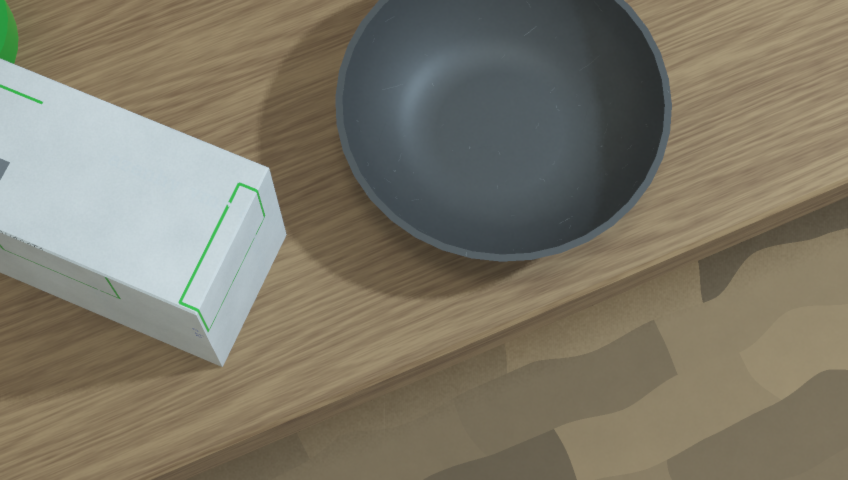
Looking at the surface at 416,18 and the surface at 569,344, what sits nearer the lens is the surface at 416,18.
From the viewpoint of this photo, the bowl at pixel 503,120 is 70.1 centimetres away.
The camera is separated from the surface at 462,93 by 70.6 centimetres.
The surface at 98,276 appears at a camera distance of 60.4 centimetres.
